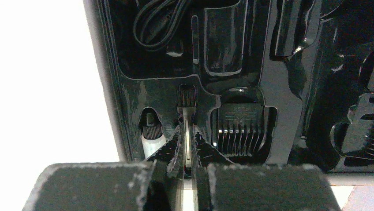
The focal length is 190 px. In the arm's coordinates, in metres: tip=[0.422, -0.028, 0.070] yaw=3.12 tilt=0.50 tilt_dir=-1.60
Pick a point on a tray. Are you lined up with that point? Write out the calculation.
Tray: pixel (282, 101)
Where the gripper would land: (187, 125)
Offset right in the image ~ 0.074 m
Offset up in the image ~ 0.022 m
Image right, in the arm's axes = (cos(yaw), sin(yaw)) = (cos(3.12), sin(3.12)) = (-1.000, 0.022)
Image up, in the arm's axes = (-sin(yaw), cos(yaw)) = (-0.022, -1.000)
Move = offset right * image right + offset up * image up = 0.074 * (-1.000, 0.022) + 0.022 * (-0.022, -1.000) = (-0.074, -0.020) m
Target = tip + move = (0.422, -0.028) + (-0.074, -0.020) = (0.348, -0.048) m
Distance to move = sqrt((-0.074)**2 + (-0.020)**2) = 0.077 m
Lined up (within 0.02 m)? 0.077 >= 0.02, so no
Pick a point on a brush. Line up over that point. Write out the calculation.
Brush: pixel (186, 99)
Where the gripper would land: (187, 125)
Offset right in the image ~ -0.001 m
Offset up in the image ~ 0.025 m
Image right, in the arm's axes = (cos(yaw), sin(yaw)) = (cos(3.12), sin(3.12)) = (-1.000, 0.022)
Image up, in the arm's axes = (-sin(yaw), cos(yaw)) = (-0.022, -1.000)
Move = offset right * image right + offset up * image up = -0.001 * (-1.000, 0.022) + 0.025 * (-0.022, -1.000) = (0.000, -0.025) m
Target = tip + move = (0.422, -0.028) + (0.000, -0.025) = (0.422, -0.053) m
Distance to move = sqrt(0.000**2 + (-0.025)**2) = 0.025 m
Lined up before the move (within 0.02 m)? 0.025 >= 0.02, so no
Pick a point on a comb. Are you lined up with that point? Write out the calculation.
Comb: pixel (241, 125)
Where the gripper would land: (187, 125)
Offset right in the image ~ 0.045 m
Offset up in the image ~ -0.002 m
Image right, in the arm's axes = (cos(yaw), sin(yaw)) = (cos(3.12), sin(3.12)) = (-1.000, 0.022)
Image up, in the arm's axes = (-sin(yaw), cos(yaw)) = (-0.022, -1.000)
Move = offset right * image right + offset up * image up = 0.045 * (-1.000, 0.022) + (-0.002) * (-0.022, -1.000) = (-0.045, 0.003) m
Target = tip + move = (0.422, -0.028) + (-0.045, 0.003) = (0.377, -0.025) m
Distance to move = sqrt((-0.045)**2 + 0.003**2) = 0.045 m
Lined up (within 0.02 m)? 0.045 >= 0.02, so no
